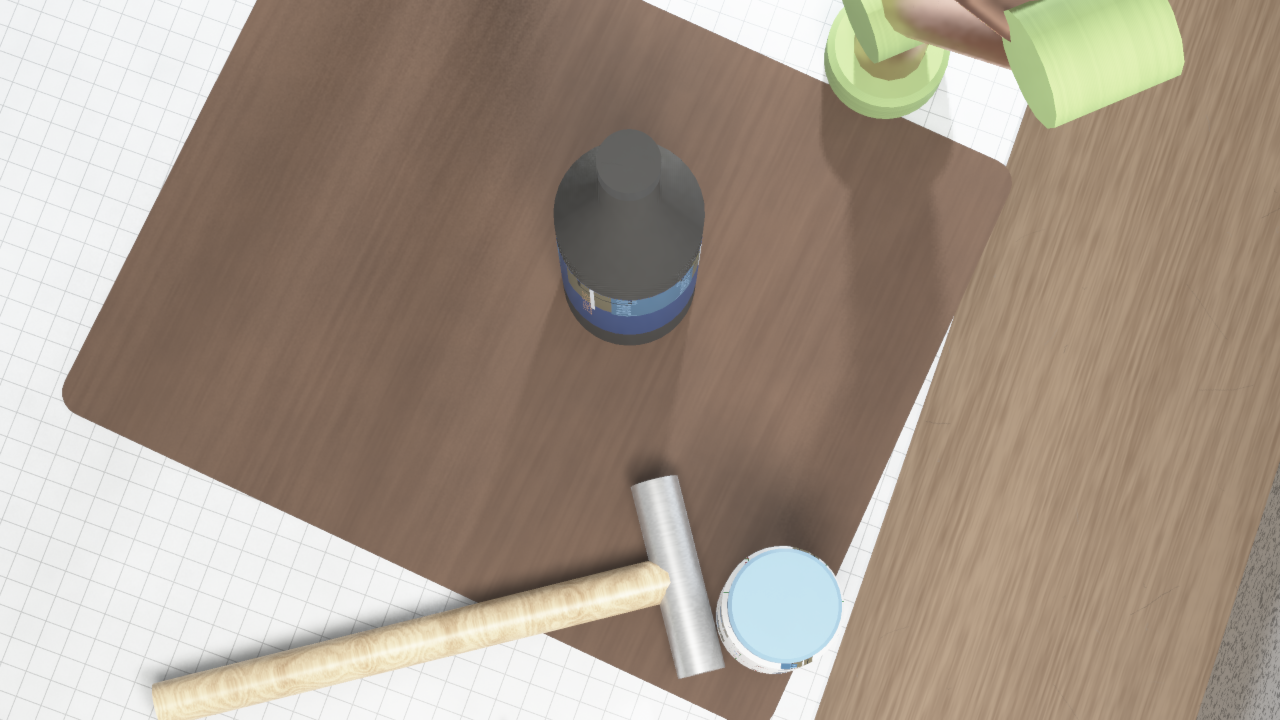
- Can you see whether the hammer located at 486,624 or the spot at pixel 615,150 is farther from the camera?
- The hammer located at 486,624.
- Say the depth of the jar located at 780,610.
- 131 cm.
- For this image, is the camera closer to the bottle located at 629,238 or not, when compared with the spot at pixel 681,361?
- Yes.
